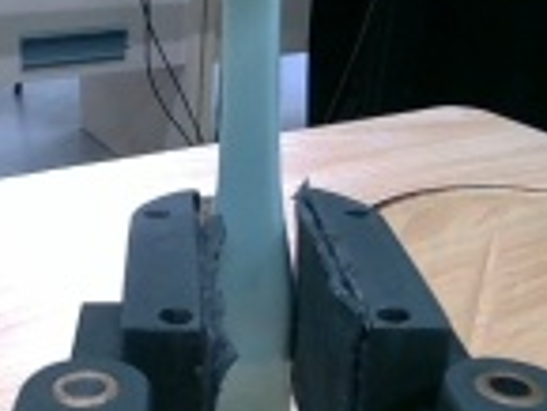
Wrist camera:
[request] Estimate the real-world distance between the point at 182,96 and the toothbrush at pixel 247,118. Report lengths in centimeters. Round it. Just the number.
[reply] 156
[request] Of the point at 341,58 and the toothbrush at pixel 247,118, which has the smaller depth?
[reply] toothbrush at pixel 247,118
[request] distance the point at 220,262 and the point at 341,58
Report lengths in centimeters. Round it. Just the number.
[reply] 146
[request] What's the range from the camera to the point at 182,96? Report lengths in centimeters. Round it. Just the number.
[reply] 164
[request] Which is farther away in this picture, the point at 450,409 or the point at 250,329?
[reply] point at 250,329
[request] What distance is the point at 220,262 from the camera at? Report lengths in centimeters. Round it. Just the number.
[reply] 10
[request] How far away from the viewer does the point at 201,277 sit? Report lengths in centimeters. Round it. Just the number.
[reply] 9
